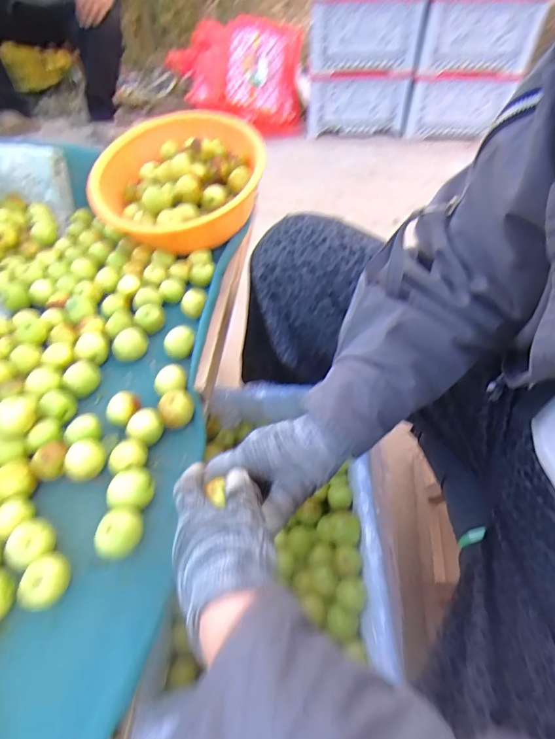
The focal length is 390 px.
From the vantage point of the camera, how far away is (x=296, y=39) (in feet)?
6.473

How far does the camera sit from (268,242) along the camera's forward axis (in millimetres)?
469

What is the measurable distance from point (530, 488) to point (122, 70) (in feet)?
8.059

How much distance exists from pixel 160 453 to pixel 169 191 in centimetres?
40.0

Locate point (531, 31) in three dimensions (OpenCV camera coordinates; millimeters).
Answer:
(959, -1279, 1486)

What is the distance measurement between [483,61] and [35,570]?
213.7 cm

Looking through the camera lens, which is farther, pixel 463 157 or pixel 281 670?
pixel 463 157

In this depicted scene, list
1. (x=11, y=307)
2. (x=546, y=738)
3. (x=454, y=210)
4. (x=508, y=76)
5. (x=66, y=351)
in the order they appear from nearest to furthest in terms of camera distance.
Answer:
(x=546, y=738), (x=454, y=210), (x=66, y=351), (x=11, y=307), (x=508, y=76)

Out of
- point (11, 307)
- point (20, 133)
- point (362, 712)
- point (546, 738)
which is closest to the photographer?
point (362, 712)

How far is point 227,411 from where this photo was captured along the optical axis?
63.7 centimetres

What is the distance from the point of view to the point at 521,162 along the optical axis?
0.781ft

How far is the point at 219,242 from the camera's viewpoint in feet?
2.021

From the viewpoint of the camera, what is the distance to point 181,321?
0.567m

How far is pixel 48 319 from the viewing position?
0.515 meters

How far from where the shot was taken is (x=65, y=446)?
40.5 cm

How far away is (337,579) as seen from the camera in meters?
0.504

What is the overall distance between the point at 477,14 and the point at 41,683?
213.8cm

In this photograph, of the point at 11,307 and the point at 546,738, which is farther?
the point at 11,307

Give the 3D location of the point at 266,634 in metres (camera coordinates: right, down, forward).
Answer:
(-0.005, 0.125, 0.185)

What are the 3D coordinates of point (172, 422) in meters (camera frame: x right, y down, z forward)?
(-0.115, 0.058, 0.431)

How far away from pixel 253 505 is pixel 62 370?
33.3cm

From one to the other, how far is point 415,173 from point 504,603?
5.496 ft

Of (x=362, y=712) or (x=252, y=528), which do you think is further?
(x=252, y=528)
